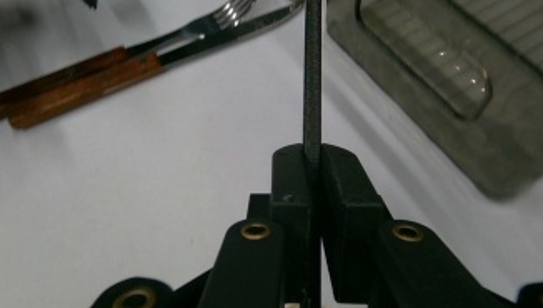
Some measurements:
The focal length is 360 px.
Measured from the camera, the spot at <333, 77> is 21.9 centimeters away.
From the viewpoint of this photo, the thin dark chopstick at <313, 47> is 9.8 centimeters away.
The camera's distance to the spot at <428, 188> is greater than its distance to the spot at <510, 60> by 5.7 centimeters.
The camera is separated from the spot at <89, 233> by 19.0 centimeters.
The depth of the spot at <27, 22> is 27.7 centimeters.
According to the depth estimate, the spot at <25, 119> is 21.8 centimeters from the camera.
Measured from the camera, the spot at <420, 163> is 18.7 centimeters away.
